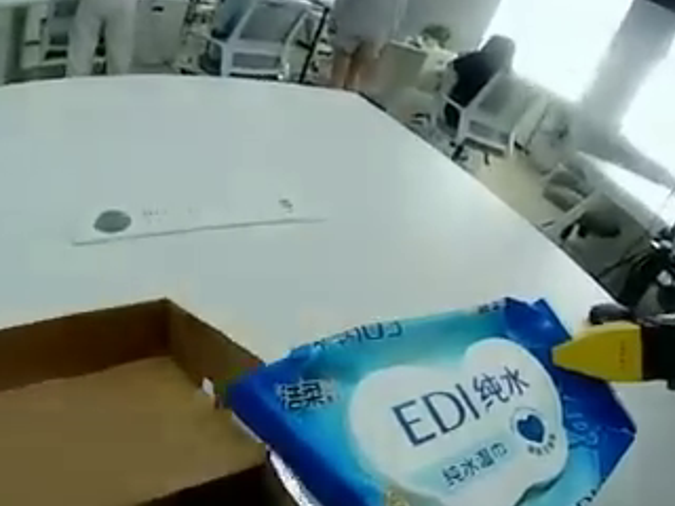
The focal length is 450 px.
From the camera, the spot at [395, 300] is more distant than the spot at [306, 367] by 29.6 cm.
The z-distance from the camera to the spot at [648, 114] is 328.6 cm.
From the viewpoint of this photo, the spot at [420, 418] is 15.2 cm away.
